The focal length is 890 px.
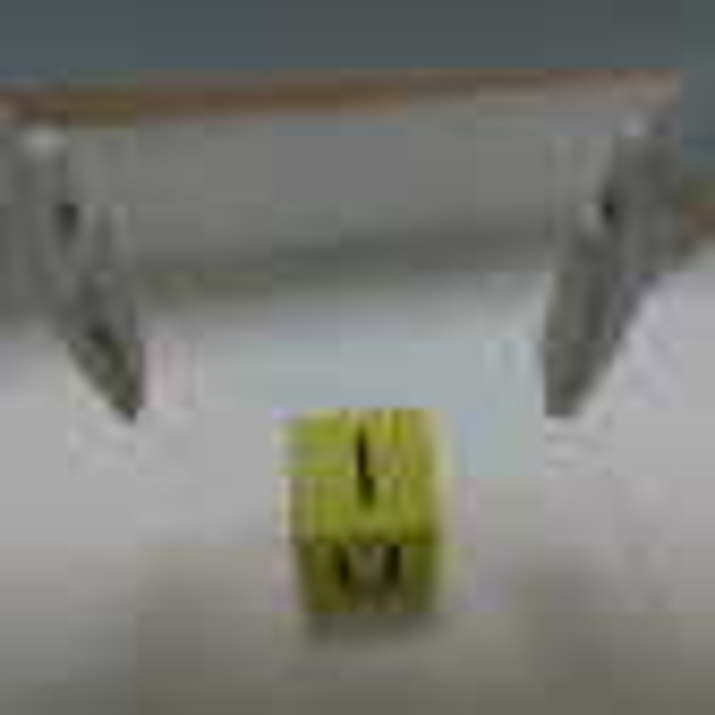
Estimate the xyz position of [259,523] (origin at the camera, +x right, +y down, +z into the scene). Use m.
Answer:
(-0.028, 0.044, 0.239)

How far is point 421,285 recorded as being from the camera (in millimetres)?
297

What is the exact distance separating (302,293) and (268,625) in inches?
4.51

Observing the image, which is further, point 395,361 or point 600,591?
point 395,361

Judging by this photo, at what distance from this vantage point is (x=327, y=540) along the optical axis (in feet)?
0.65

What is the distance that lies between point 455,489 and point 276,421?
0.183 feet

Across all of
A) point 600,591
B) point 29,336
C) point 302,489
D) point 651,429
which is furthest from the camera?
point 29,336

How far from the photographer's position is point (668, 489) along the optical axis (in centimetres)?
24.5

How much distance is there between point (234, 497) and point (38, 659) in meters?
0.06

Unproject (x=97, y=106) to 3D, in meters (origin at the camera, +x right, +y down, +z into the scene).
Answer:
(-0.070, -0.066, 0.237)

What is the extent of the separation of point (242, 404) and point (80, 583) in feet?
0.22

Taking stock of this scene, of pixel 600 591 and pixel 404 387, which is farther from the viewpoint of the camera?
pixel 404 387

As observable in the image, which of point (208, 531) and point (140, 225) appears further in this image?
point (140, 225)

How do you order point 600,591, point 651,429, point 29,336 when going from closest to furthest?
point 600,591 → point 651,429 → point 29,336

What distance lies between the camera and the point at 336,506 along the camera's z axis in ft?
0.66

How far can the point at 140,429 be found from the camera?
259 millimetres

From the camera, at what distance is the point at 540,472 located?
249 mm

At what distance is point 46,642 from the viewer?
8.62 inches

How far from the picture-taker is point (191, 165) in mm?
274

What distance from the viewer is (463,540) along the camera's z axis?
235mm

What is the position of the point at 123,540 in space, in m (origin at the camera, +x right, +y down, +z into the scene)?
(-0.064, 0.048, 0.236)

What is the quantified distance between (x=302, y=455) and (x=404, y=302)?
0.311ft

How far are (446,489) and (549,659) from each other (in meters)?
0.05
